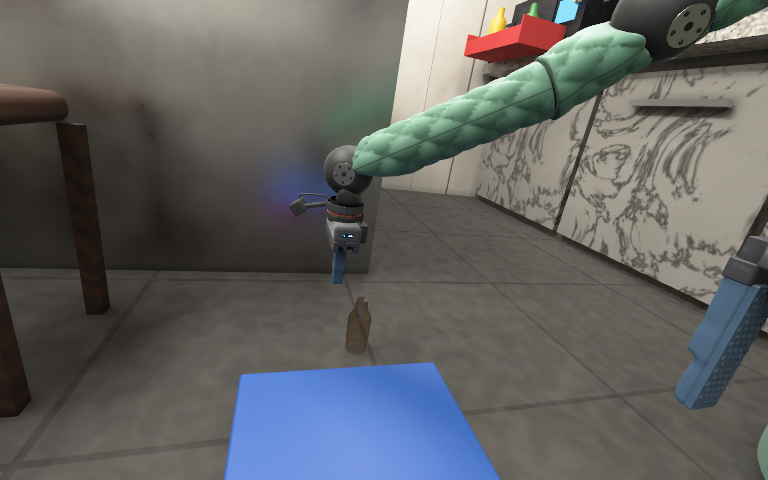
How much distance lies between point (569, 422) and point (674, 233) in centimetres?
102.6

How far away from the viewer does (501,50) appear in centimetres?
187.9

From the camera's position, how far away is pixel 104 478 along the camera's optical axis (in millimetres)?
428

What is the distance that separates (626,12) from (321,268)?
2.853ft

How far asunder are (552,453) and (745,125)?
4.047ft

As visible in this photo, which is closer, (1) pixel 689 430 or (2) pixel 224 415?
(2) pixel 224 415

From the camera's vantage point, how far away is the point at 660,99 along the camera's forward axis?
1290 mm

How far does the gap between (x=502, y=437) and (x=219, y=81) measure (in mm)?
939

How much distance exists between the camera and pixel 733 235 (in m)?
1.10

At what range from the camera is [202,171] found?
0.86 m

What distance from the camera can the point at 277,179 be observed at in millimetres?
914

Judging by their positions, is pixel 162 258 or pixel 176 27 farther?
pixel 162 258

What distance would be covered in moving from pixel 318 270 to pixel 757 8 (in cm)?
98.6

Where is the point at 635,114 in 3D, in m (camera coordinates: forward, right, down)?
(1.422, 1.041, -0.520)

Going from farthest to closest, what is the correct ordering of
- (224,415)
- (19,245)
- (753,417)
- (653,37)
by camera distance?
(19,245)
(753,417)
(224,415)
(653,37)

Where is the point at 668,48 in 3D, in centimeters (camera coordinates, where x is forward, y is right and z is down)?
(45.6, 37.7, -25.4)

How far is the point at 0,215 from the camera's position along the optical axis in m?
0.78

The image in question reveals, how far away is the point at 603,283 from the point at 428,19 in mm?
1836

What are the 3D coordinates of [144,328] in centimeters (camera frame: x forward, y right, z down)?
(69.7, -48.6, 18.0)

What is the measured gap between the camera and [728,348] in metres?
0.17

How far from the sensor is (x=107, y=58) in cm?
73.3

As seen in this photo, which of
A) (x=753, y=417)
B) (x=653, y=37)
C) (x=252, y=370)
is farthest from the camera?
(x=753, y=417)

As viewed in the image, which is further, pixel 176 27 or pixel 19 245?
pixel 19 245
